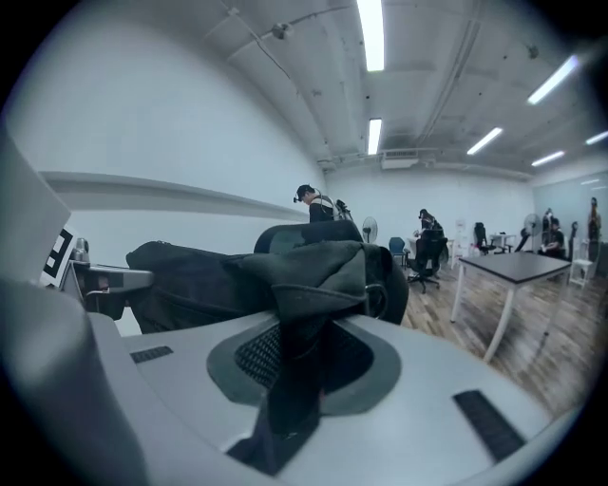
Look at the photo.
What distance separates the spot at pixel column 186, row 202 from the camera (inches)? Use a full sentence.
The estimated depth of the spot at pixel column 186, row 202 from the camera is 34.2 in.
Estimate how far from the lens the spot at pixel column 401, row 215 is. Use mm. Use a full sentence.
The spot at pixel column 401, row 215 appears at a camera distance of 3428 mm.
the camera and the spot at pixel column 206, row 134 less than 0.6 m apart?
No
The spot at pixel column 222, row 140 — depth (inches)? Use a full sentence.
Measured from the camera, the spot at pixel column 222, row 140 is 39.0 in away.
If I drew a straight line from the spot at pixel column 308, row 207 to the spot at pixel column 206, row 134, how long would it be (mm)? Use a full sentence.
The vector from the spot at pixel column 308, row 207 to the spot at pixel column 206, row 134 has a length of 2161 mm.
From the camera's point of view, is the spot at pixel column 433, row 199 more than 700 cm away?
No
